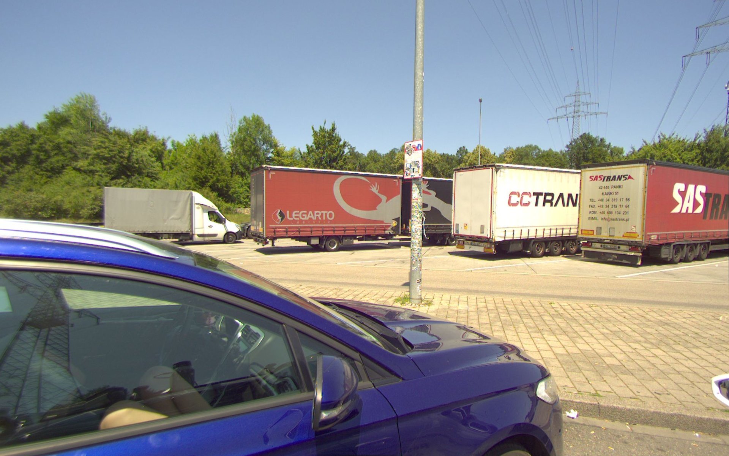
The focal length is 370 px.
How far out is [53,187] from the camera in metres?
33.8

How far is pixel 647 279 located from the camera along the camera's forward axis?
1112cm

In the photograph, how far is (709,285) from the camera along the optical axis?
32.8ft

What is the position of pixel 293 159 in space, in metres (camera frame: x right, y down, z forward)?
(-8.62, -7.96, 43.43)

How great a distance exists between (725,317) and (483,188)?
10702 millimetres

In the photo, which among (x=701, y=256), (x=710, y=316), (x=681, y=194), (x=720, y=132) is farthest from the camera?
(x=720, y=132)

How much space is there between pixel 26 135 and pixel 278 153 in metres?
25.4

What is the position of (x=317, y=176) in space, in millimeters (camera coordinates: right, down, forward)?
(-2445, -2616, 18602)

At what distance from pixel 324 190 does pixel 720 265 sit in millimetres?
16580

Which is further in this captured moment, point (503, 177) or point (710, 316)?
point (503, 177)

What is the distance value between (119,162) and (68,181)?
4449 millimetres

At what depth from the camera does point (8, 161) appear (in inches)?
1446

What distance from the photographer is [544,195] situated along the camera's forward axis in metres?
17.5

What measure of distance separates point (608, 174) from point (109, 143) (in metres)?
40.7

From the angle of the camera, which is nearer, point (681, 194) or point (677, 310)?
point (677, 310)

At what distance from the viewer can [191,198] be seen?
22.3 meters

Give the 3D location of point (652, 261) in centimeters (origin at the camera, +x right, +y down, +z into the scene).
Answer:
(1173, 122, 1539)

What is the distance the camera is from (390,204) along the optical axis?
2095 cm

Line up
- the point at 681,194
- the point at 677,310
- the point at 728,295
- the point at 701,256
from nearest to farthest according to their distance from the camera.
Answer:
the point at 677,310 → the point at 728,295 → the point at 681,194 → the point at 701,256

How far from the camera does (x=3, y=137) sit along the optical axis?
37.2 meters

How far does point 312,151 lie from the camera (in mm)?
43496

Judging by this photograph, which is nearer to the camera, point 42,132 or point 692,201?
point 692,201

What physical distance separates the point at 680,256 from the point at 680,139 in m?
28.8
